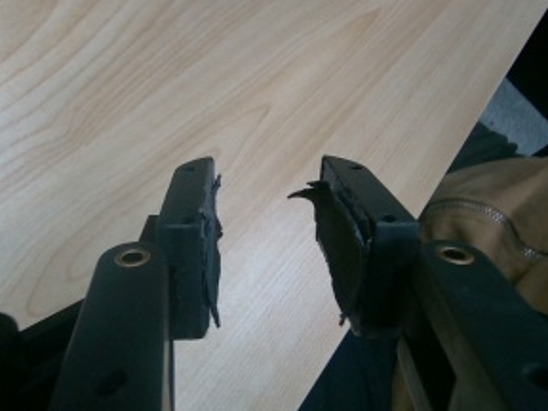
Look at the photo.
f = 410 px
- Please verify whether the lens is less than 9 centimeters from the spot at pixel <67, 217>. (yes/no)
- no
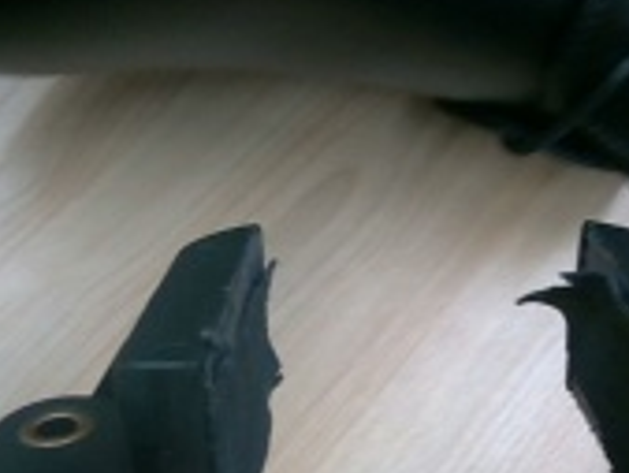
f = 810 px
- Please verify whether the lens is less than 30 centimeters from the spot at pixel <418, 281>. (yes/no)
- yes
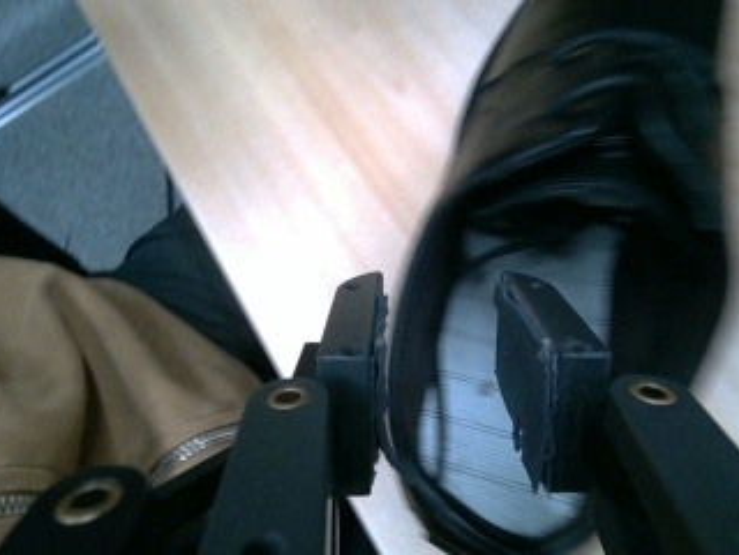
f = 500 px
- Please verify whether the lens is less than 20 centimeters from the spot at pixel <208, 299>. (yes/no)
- no
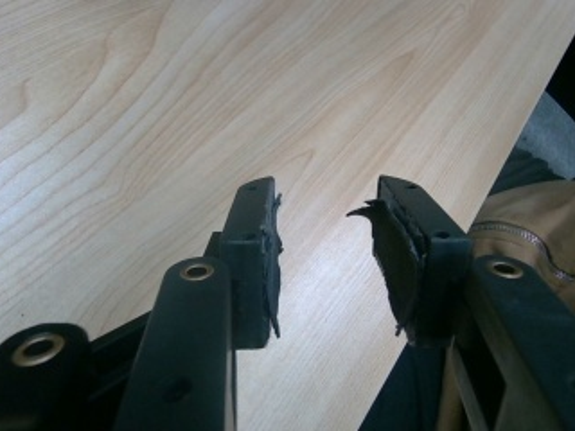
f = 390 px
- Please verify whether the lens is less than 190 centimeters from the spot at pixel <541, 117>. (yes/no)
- yes
